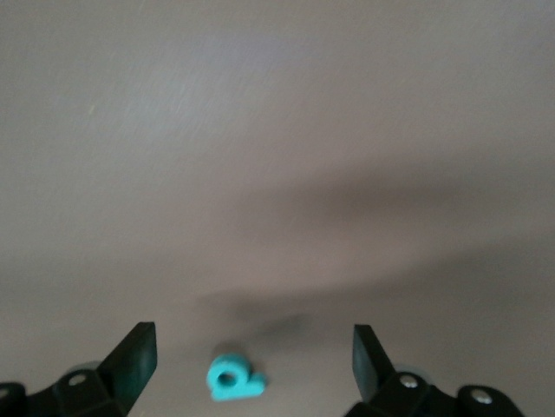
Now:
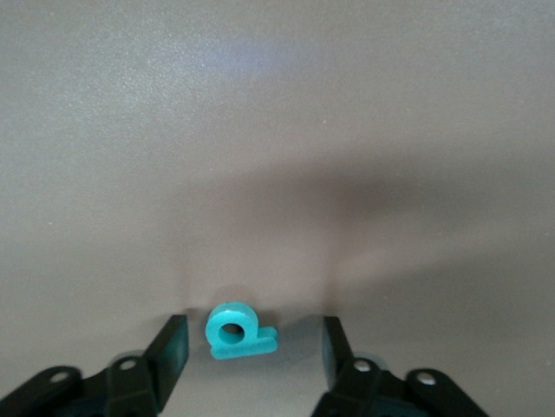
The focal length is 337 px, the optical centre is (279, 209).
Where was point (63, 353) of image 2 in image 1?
hidden
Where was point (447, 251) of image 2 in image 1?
[396, 316]
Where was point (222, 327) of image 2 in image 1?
[219, 376]
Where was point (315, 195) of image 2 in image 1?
[287, 275]
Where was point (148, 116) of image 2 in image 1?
[159, 218]
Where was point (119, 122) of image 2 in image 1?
[138, 223]
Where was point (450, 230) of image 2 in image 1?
[396, 300]
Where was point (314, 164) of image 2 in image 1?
[285, 252]
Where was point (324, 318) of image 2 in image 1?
on the gripper
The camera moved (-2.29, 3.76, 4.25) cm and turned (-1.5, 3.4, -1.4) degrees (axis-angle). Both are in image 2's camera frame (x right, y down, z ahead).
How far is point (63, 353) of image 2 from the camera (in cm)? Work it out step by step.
Match in image 1: hidden, so can't triangulate
Estimated depth ~ 16.6 cm
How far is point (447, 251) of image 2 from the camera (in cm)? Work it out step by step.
Match in image 1: (396, 316)
Lens distortion: small
Corrected for the turn = (396, 316) rotated by (1.5, -3.4, 1.4) degrees = (371, 307)
Disparity in x = 371 - 447 = -76 px
Pixels from centre = 371 - 279 = 92 px
Depth = (focal length * move right - pixels from centre * move ahead) / disparity = (337 * (-2.29) - 92 * 4.25) / (-76) = (-771.73 - 391) / (-76) = -1162.73 / (-76) = 15.3 cm
